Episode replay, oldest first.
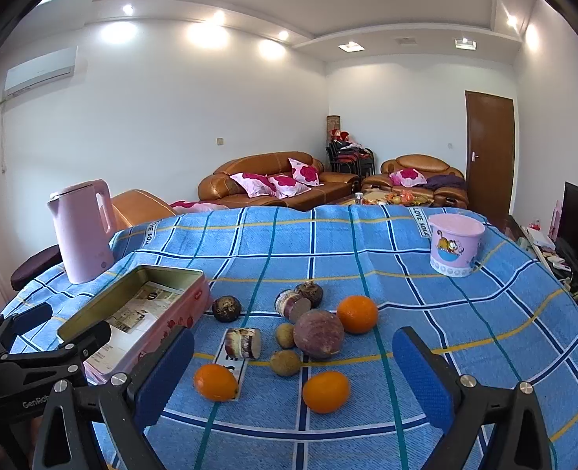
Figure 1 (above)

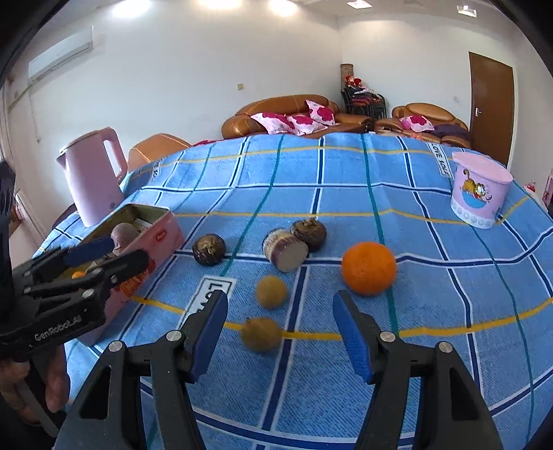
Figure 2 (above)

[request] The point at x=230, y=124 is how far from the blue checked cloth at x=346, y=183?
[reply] 93.1 inches
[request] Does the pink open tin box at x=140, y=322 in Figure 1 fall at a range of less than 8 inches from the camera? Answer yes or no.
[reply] No
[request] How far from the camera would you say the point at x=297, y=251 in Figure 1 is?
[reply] 17.3 inches
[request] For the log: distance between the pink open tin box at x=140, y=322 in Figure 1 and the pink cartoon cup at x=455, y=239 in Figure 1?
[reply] 18.9 inches
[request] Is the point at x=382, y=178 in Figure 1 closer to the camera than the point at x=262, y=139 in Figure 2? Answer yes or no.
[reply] No
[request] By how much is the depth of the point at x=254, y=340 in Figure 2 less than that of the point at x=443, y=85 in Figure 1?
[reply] 106.0 inches
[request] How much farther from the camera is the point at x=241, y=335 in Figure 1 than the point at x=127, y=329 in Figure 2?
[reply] 2.4 inches
